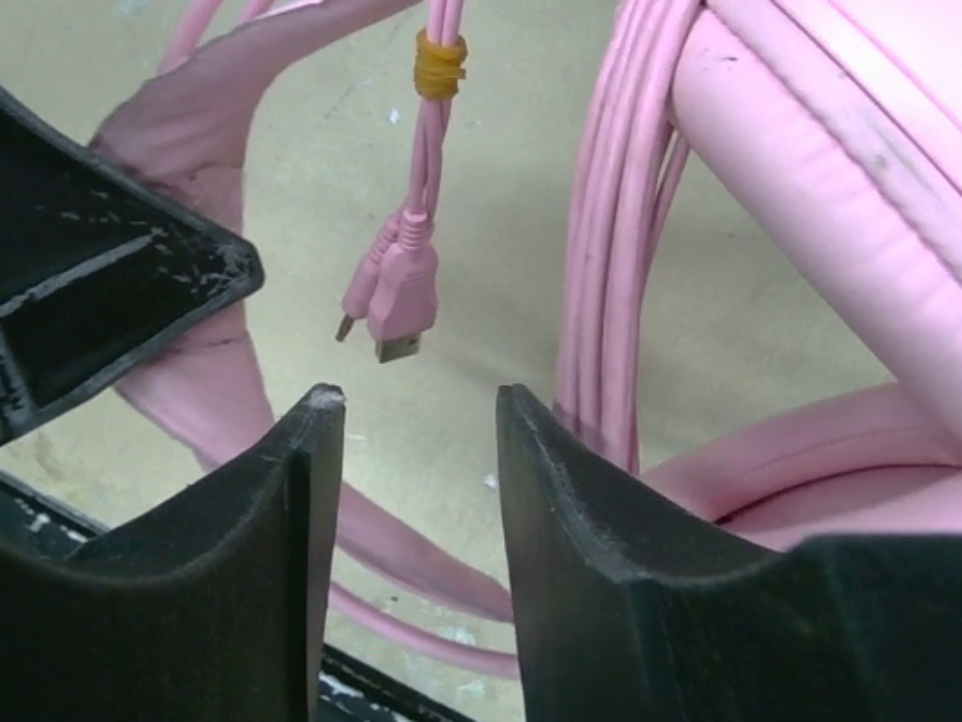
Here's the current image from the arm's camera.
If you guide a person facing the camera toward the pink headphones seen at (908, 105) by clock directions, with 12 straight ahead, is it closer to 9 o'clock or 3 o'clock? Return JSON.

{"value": "9 o'clock"}

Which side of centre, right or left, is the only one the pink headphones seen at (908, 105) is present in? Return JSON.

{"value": "right"}

